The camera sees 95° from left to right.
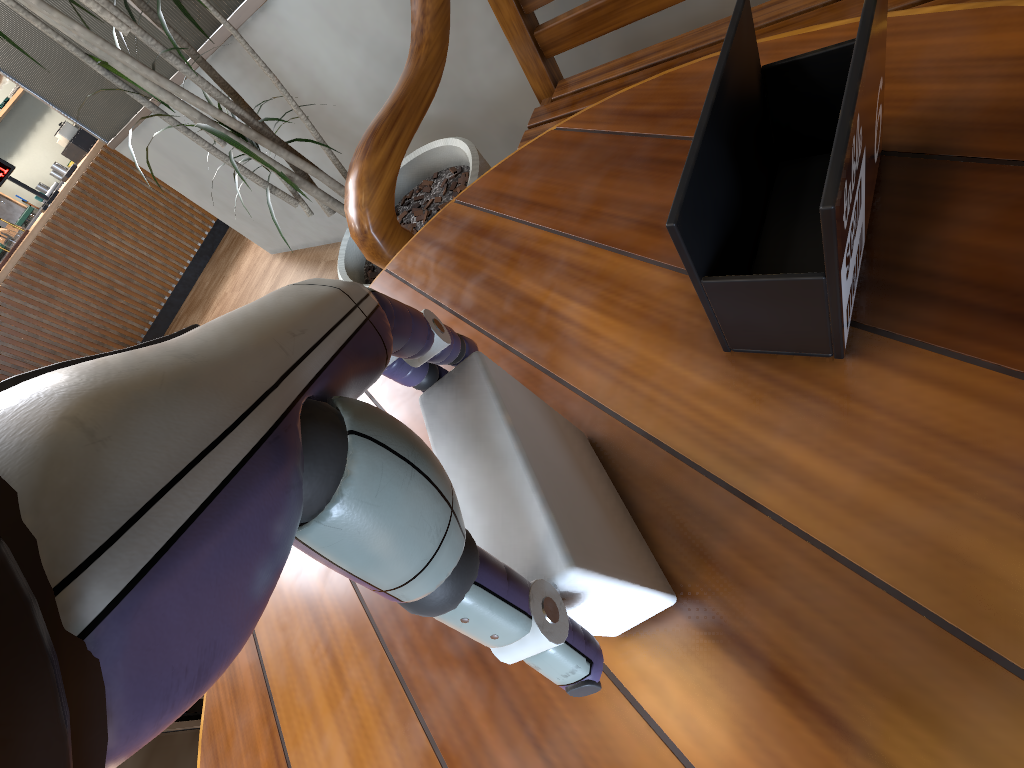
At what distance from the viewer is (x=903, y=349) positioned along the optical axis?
200 mm

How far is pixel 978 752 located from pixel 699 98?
1.216 feet

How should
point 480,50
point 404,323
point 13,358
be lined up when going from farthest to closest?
1. point 13,358
2. point 480,50
3. point 404,323

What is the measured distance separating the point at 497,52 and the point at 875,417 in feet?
4.219

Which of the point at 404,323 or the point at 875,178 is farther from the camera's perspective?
the point at 875,178

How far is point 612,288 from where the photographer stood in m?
0.304

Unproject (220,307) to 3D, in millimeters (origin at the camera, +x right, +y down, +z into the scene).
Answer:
(-1933, -507, 3090)

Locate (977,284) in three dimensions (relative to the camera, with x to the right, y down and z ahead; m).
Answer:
(0.195, -0.042, 0.195)

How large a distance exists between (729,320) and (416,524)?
0.181 meters

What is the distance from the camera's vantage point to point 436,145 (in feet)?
4.224

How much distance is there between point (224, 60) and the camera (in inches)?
59.14

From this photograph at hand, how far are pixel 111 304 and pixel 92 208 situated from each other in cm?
64.6

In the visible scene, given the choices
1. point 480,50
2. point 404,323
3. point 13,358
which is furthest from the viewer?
point 13,358

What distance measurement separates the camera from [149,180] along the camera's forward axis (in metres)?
3.410

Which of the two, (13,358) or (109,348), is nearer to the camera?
(13,358)

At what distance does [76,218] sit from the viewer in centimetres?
311.9

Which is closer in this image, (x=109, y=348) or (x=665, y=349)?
(x=665, y=349)

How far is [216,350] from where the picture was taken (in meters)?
0.072

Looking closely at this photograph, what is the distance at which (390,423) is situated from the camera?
0.292 ft

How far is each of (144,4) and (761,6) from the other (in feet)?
3.550

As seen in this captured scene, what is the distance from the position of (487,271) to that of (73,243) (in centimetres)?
410.3

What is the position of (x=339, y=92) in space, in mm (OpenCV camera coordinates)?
(-541, -914, 1461)

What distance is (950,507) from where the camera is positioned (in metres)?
0.171
